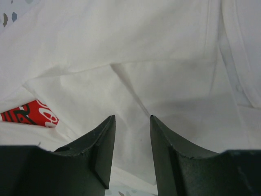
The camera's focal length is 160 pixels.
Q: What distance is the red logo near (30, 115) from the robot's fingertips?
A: Straight-line range from the fingertips to the red logo near (30, 115): 216 mm.
